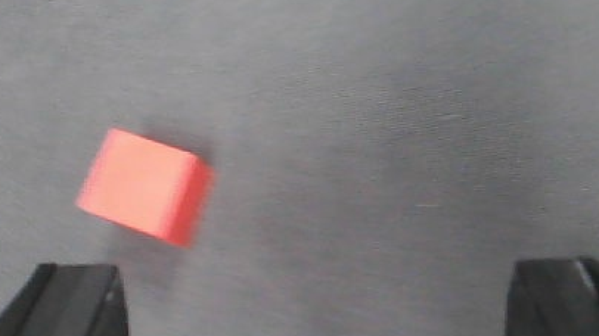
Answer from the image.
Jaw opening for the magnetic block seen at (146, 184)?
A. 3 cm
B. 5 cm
A. 3 cm

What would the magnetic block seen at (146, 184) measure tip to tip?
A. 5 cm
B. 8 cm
A. 5 cm

